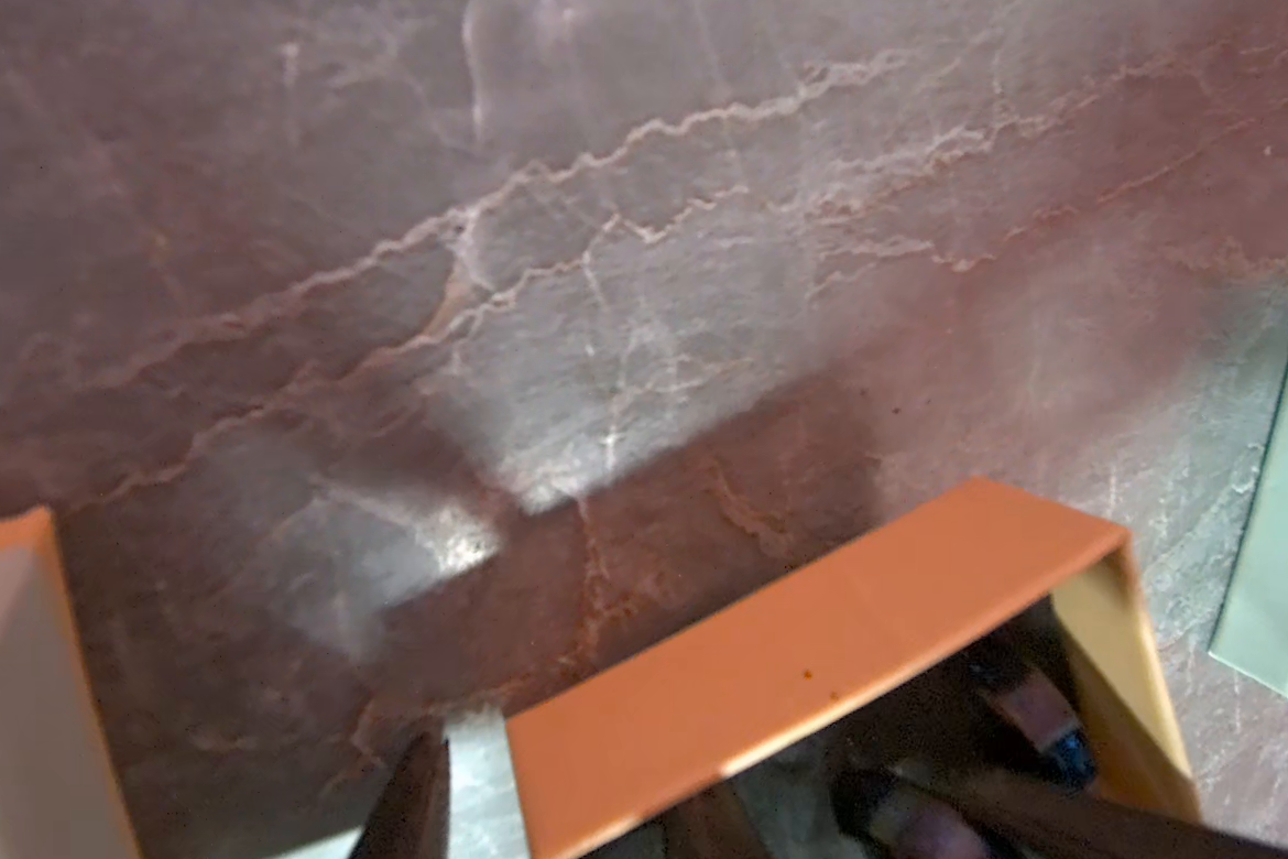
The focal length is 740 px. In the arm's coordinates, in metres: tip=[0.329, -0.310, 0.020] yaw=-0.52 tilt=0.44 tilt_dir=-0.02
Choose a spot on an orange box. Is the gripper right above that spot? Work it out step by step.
Orange box: pixel (677, 718)
Where the gripper would land: (535, 727)
Offset right in the picture: about 0.011 m
Offset up in the picture: about 0.012 m
Picture right, in the arm's axes = (cos(yaw), sin(yaw)) = (cos(-0.52), sin(-0.52)) = (0.868, -0.497)
Picture up, in the arm's axes = (-sin(yaw), cos(yaw)) = (0.497, 0.868)
Move = offset right * picture right + offset up * picture up = 0.011 * (0.868, -0.497) + 0.012 * (0.497, 0.868) = (0.016, 0.005) m
New position = tip + move = (0.329, -0.310) + (0.016, 0.005) = (0.345, -0.305) m
Length of the move = sqrt(0.016^2 + 0.005^2) = 0.017 m
Lined up (within 0.02 m)? 0.017 < 0.02, so yes
